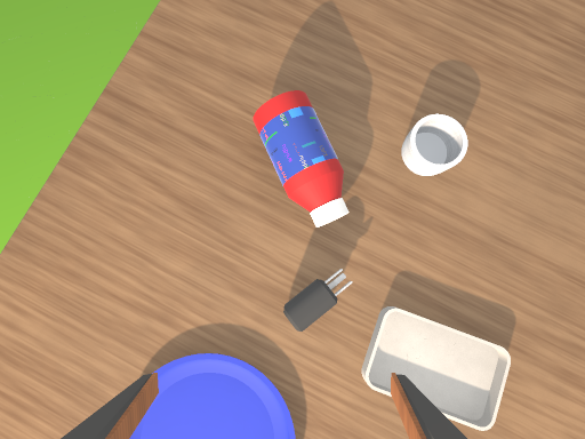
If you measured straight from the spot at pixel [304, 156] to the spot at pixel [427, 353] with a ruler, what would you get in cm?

19.8 cm

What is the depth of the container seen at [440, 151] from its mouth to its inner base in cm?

2.7 cm

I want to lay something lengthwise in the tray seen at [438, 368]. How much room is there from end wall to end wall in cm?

10.4 cm

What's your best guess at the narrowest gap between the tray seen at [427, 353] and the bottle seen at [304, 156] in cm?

8.8 cm

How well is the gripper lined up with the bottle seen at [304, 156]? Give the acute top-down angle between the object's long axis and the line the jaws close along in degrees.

66 degrees

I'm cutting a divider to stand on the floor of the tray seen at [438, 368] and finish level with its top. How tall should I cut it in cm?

1.3 cm

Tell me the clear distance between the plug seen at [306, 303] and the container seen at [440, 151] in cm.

11.2 cm

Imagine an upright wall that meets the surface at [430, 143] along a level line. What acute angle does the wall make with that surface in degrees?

90 degrees

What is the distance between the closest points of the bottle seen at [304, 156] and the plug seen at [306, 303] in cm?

3.9 cm

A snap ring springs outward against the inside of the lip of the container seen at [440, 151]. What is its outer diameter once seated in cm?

4.1 cm

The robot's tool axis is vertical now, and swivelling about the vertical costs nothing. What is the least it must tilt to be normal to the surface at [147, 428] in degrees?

1 degree

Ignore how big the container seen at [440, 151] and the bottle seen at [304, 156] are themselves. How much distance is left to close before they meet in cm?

6.1 cm

